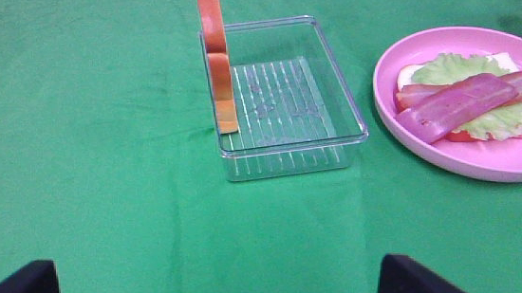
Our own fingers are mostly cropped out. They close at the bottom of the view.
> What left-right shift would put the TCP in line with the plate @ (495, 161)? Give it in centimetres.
Best guess: 26.4 cm right.
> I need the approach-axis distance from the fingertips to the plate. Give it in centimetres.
Estimated 30.7 cm.
